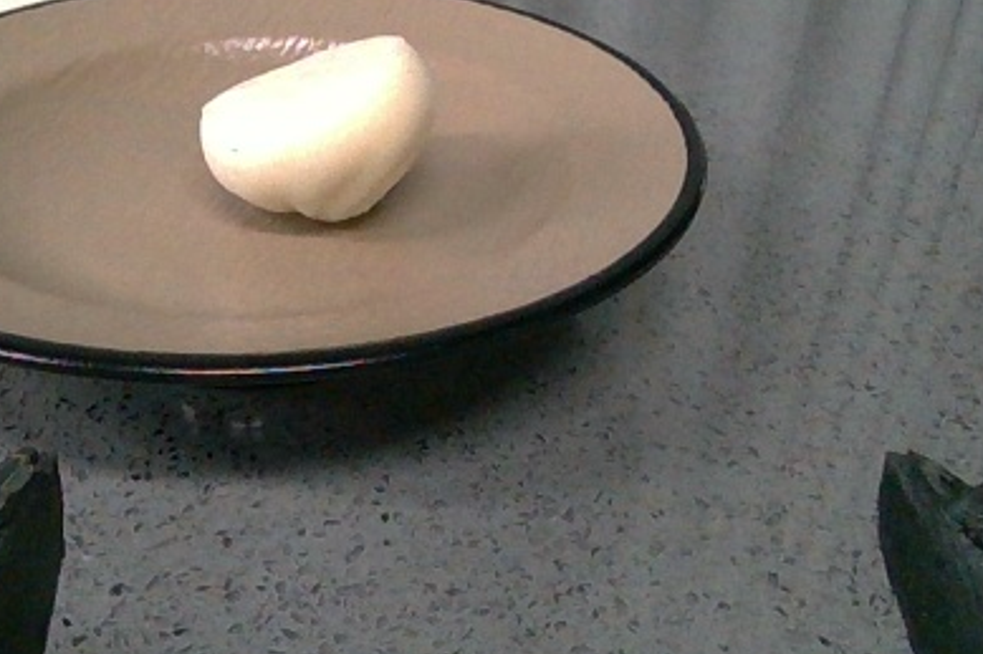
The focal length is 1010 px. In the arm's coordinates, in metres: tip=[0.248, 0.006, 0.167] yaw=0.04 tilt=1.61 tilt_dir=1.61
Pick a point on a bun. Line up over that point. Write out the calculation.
Bun: at (319, 127)
Going straight down, the gripper lands: below the picture
Gap right in the picture ≈ -0.019 m
Gap up in the picture ≈ 0.140 m
Picture right, in the arm's axes = (cos(yaw), sin(yaw)) = (cos(0.04), sin(0.04)) = (0.999, 0.040)
Picture up, in the arm's axes = (-sin(yaw), cos(yaw)) = (-0.040, 0.999)
Move = gap right × picture right + gap up × picture up = -0.019 × (0.999, 0.040) + 0.140 × (-0.040, 0.999) = (-0.025, 0.139) m
New position = tip + move = (0.248, 0.006) + (-0.025, 0.139) = (0.223, 0.145) m
Distance to move = √((-0.025)² + 0.139²) = 0.141 m
Lined up before the move (within 0.02 m)? 0.141 ≥ 0.02, so no
